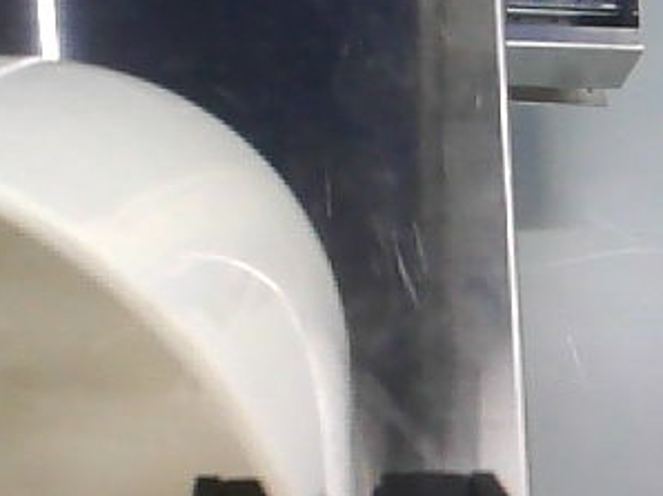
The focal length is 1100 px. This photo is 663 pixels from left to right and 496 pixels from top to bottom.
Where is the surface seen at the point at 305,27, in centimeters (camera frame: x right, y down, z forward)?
(-0.8, -6.8, 34.1)

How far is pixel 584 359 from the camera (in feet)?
3.62

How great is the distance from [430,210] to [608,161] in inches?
35.68

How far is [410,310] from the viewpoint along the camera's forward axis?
12.50 inches

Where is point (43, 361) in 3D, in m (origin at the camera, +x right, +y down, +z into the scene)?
(-0.047, 0.019, 0.180)

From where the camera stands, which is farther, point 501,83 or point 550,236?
point 550,236

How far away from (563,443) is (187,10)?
822 millimetres

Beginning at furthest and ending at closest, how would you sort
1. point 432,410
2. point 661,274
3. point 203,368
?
point 661,274, point 432,410, point 203,368

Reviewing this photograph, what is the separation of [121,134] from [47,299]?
0.241ft

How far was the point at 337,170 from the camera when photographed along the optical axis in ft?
1.07

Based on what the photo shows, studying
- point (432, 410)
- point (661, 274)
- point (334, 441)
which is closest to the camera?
point (334, 441)

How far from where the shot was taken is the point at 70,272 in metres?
0.18

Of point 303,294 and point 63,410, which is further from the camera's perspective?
point 63,410

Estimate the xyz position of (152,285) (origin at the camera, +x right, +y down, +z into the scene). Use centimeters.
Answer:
(-1.4, 0.3, 8.7)

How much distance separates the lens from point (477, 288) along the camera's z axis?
32.2 centimetres

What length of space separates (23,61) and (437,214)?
0.21 metres

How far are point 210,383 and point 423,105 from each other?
25.8 centimetres

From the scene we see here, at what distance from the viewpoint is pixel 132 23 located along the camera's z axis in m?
0.34

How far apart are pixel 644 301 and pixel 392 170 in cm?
85.1

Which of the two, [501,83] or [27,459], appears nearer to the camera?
[27,459]

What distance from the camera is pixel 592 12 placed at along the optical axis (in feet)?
3.47

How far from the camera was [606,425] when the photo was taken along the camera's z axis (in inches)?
42.32

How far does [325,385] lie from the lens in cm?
11.6
